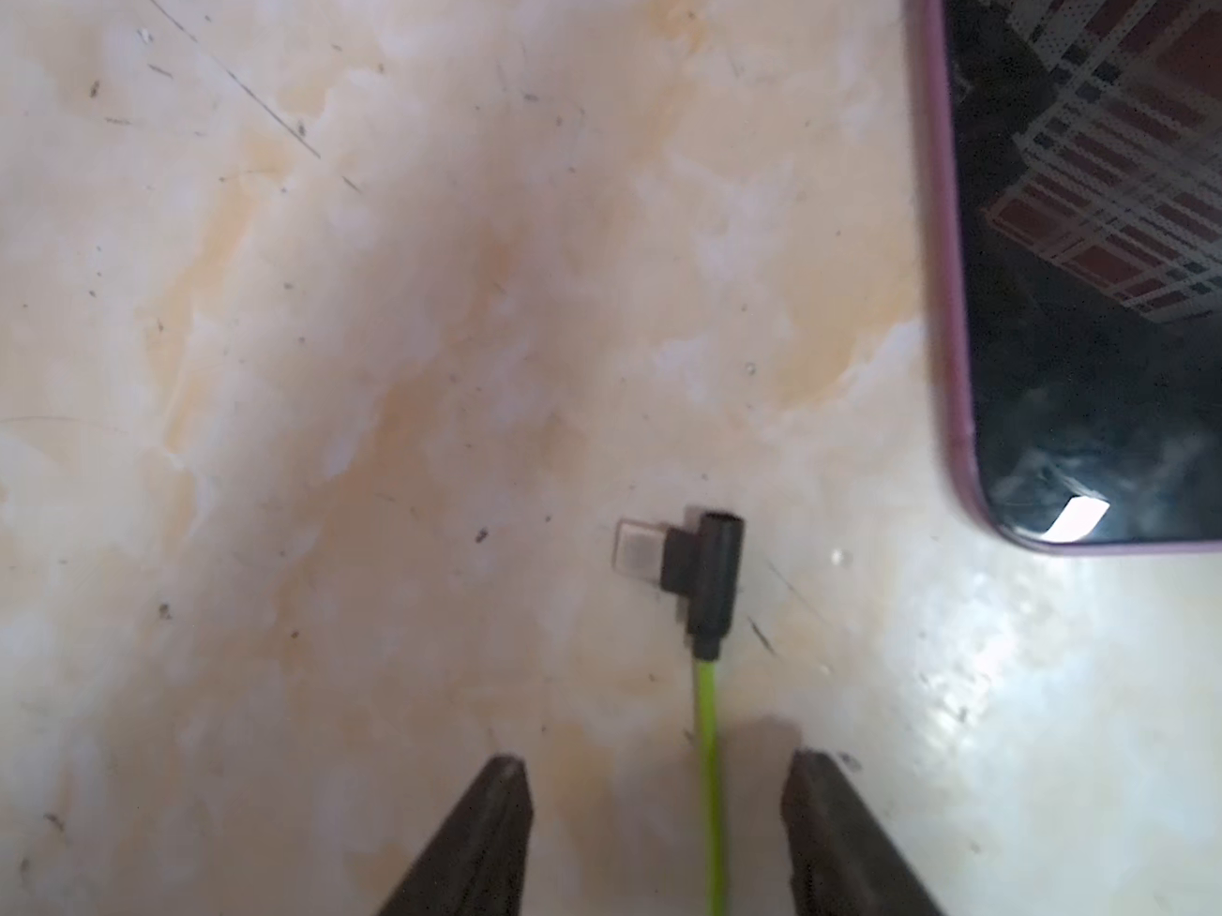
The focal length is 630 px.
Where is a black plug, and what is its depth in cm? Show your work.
Location: (684, 562)
Opposite edges: (629, 575), (735, 590)
Size in the image = √((735 - 629)² + (590 - 575)²) = 107 px
True size ≈ 1.8 cm
Distance = focal length × true size / size in the image = 630 × 1.8 / 107 = 10.6 cm
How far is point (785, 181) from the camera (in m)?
0.104
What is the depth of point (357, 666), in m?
0.112
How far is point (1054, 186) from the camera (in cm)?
9.2
